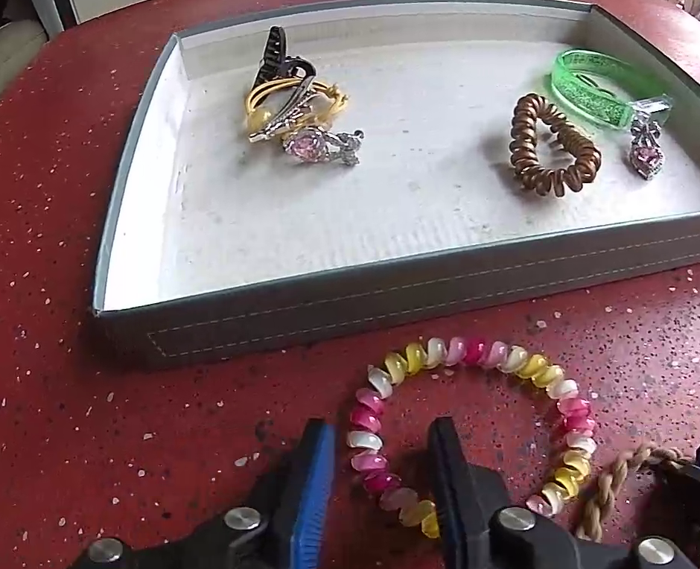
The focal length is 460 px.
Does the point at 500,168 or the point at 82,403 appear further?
the point at 500,168

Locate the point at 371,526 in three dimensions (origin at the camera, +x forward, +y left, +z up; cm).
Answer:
(11.2, -0.5, -6.5)

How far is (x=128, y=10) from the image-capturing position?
40.4 cm

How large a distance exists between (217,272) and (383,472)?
0.09 m

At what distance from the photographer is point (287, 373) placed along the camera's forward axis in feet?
0.47

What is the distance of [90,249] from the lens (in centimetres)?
18.3

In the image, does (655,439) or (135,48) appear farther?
(135,48)

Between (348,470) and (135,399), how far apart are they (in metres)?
0.08

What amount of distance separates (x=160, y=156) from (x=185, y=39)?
0.10 m

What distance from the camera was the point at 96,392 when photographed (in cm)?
14.1

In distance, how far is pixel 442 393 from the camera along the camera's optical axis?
0.13m

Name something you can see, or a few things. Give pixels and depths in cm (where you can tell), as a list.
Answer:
- green wristband (593, 85)
- brown spiral hair tie (552, 148)
- grey tray (451, 301): 14.1 cm

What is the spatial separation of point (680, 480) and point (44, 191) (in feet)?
1.04

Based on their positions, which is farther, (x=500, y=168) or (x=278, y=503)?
(x=500, y=168)

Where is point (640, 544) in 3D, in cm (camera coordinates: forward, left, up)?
(6.0, -5.1, -4.6)

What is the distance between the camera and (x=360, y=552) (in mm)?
108

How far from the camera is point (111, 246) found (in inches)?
5.26

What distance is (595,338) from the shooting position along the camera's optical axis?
5.54 inches
